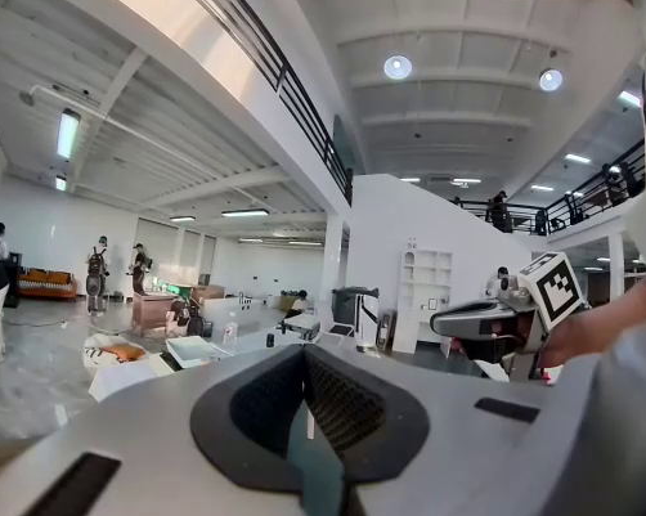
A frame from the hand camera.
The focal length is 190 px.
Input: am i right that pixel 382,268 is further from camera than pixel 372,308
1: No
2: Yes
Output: 2
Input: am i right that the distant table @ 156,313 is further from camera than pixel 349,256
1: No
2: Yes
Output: 1
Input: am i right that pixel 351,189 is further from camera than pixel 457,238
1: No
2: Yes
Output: 2
